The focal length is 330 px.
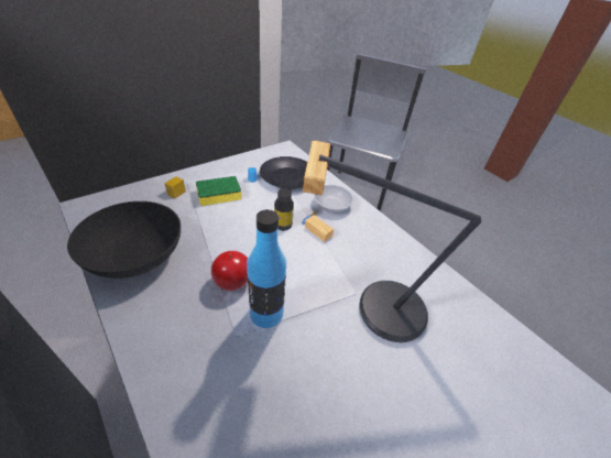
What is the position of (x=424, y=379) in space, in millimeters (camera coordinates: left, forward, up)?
(-195, 540, -245)

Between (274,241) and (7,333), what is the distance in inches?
27.53

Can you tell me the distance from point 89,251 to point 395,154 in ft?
5.312

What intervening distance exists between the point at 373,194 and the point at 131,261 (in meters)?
1.917

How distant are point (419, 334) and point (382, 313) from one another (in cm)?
7.3

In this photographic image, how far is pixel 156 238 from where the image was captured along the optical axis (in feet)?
2.334

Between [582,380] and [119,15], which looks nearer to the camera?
[582,380]

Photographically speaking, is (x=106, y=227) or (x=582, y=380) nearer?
(x=582, y=380)

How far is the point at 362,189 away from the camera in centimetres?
239.4

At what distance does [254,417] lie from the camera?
0.486 m

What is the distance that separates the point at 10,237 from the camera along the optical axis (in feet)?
6.027

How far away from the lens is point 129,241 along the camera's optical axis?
0.703m

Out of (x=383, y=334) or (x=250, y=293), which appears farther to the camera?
(x=383, y=334)

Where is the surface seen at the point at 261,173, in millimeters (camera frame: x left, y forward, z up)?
(114, 887, 147)

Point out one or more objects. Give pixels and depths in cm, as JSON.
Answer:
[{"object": "bowl", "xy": [124, 239], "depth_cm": 70.4}, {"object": "block", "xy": [175, 187], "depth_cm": 80.2}, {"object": "bottle", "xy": [284, 209], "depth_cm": 71.8}]

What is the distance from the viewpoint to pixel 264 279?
1.615ft

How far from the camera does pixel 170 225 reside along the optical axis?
70.6 centimetres

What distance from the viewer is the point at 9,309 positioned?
2.744 feet
